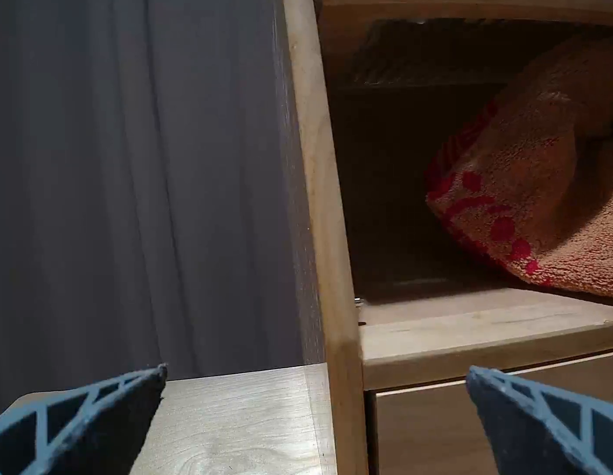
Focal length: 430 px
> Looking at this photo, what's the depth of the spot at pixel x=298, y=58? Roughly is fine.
7 in
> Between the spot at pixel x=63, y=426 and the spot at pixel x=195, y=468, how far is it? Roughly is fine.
13 in
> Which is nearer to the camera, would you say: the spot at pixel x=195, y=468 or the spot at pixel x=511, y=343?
The spot at pixel x=511, y=343
